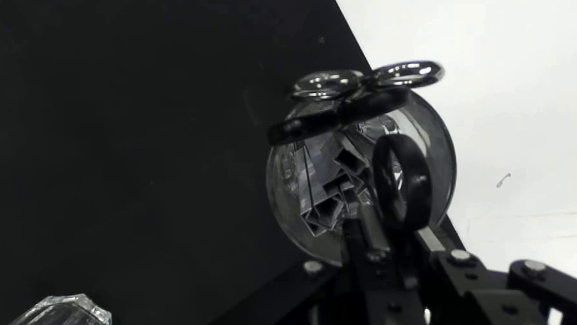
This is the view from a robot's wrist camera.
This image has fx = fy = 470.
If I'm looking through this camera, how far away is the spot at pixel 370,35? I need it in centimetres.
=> The camera is 31.4 cm from the spot at pixel 370,35.
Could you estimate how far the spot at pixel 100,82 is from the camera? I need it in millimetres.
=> Somewhere near 311 mm.
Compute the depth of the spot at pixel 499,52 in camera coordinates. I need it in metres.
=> Somewhere near 0.318 m.
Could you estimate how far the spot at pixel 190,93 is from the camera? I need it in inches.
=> 12.3 in from the camera.
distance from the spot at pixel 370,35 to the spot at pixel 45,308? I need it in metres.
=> I'd say 0.285 m.
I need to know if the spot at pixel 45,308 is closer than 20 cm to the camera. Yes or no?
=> No
